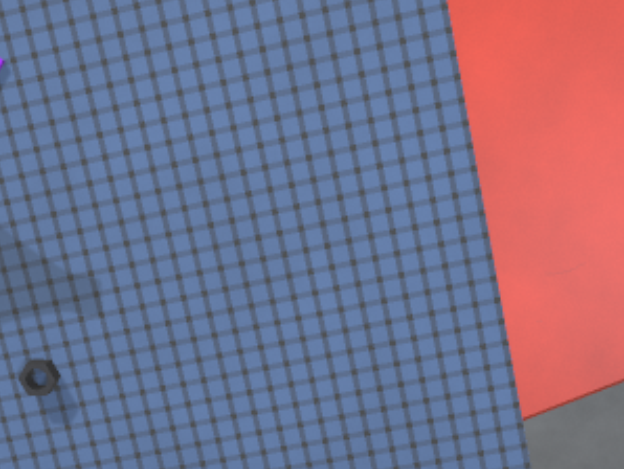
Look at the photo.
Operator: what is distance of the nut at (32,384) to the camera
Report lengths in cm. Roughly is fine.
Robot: 31 cm.
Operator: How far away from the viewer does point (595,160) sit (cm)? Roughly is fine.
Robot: 29 cm.
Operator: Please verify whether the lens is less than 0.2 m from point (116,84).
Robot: Nope.
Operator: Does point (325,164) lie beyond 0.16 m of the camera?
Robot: Yep.
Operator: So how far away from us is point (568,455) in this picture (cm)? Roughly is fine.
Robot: 123 cm.
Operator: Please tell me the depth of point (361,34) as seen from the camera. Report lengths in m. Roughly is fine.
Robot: 0.29 m.
